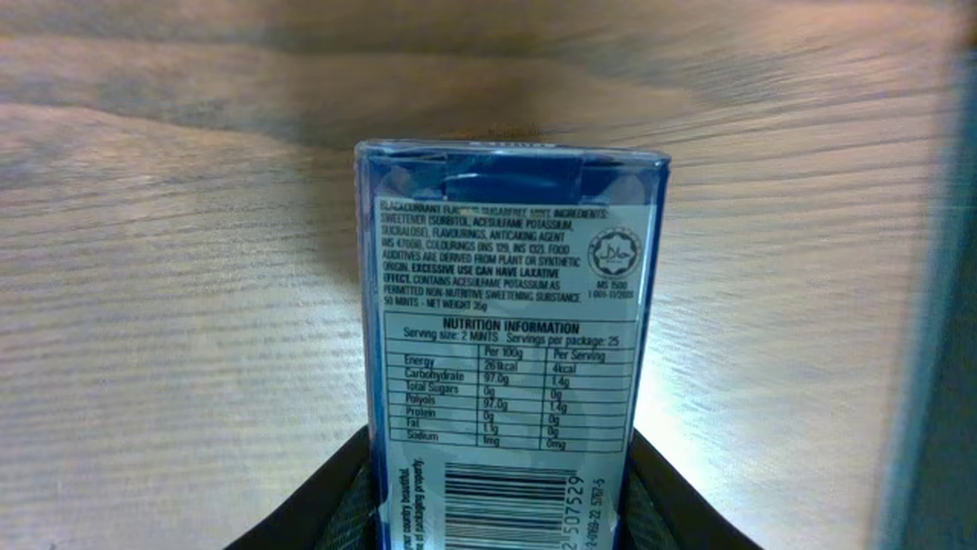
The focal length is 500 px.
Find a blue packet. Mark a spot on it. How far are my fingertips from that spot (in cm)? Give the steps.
Where the fingertips would meet: at (486, 451), depth ≈ 9.5 cm
Blue packet: at (510, 228), depth ≈ 6.0 cm
Ahead = object depth - fingertip depth = 6.0 - 9.5 = -3.5 cm
Right of the fingertips ≈ 0.3 cm
Down from the fingertips ≈ -3.9 cm
Straight-line distance = √(ahead² + right² + down²) = √((-3.5)² + 0.3² + (-3.9)²) = 5.2 cm
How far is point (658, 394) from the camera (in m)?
0.137
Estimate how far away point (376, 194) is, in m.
0.061
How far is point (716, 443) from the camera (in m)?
0.144
